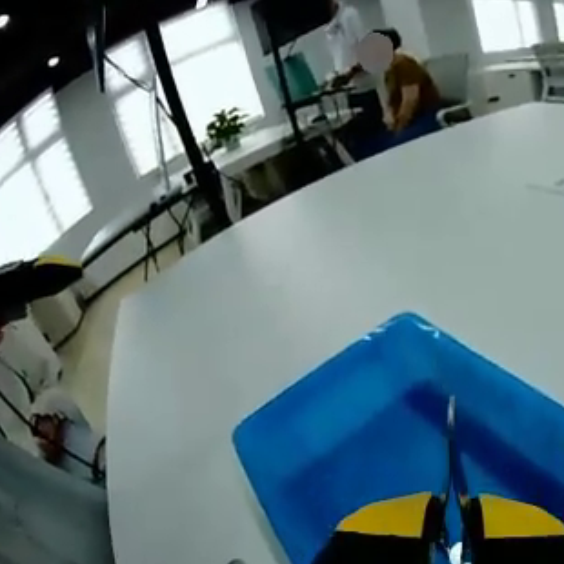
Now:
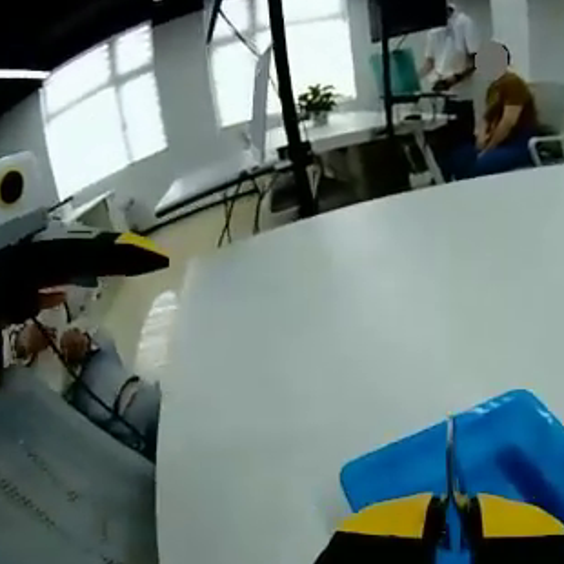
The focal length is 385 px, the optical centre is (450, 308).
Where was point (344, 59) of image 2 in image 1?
[246, 79]
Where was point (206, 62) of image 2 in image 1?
[112, 116]
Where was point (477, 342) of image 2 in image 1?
[382, 294]
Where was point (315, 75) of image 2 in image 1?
[219, 102]
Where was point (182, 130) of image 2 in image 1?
[103, 188]
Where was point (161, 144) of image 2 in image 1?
[85, 207]
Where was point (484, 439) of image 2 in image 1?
[380, 371]
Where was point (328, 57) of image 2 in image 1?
[229, 81]
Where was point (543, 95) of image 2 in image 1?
[438, 69]
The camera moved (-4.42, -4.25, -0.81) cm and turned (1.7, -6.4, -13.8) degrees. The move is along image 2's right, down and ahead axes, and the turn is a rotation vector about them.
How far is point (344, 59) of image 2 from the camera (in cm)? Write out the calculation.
Match in image 1: (246, 79)
Lens distortion: too large to triangulate
Depth ≈ 337.7 cm
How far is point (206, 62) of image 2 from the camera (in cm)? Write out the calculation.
Match in image 1: (112, 116)
Lens distortion: too large to triangulate
Depth ≈ 269.3 cm
